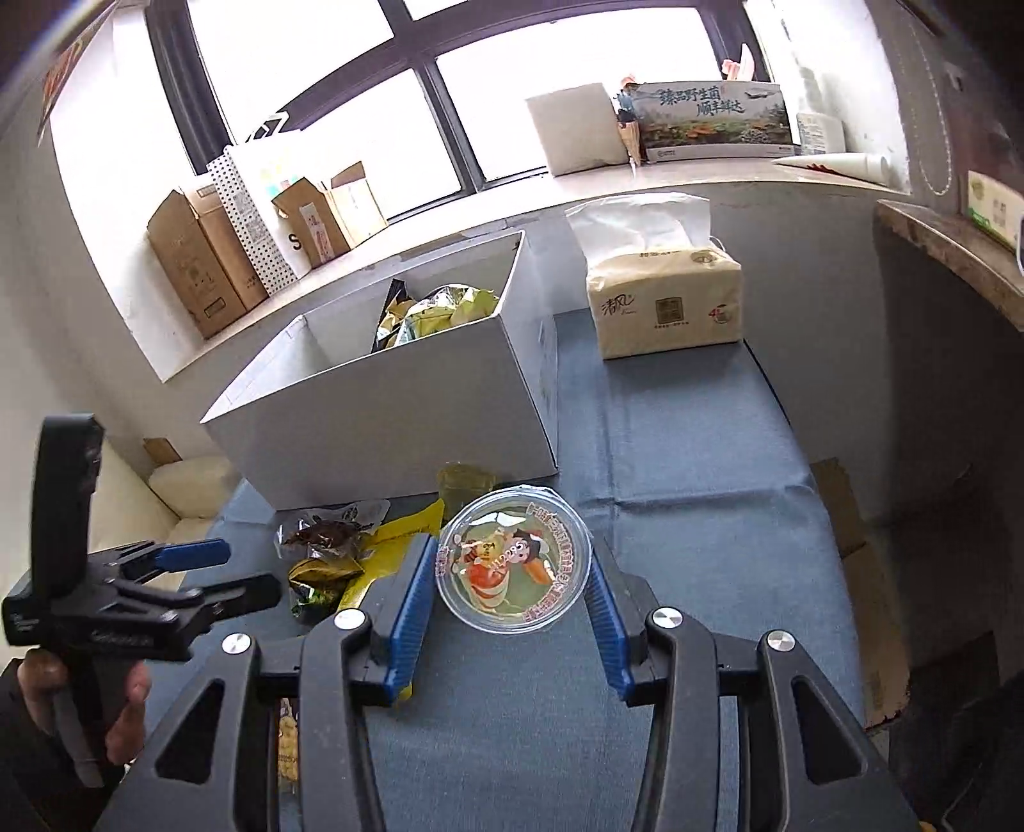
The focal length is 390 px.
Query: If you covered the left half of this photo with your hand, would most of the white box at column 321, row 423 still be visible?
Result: no
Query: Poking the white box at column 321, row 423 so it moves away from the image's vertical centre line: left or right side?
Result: right
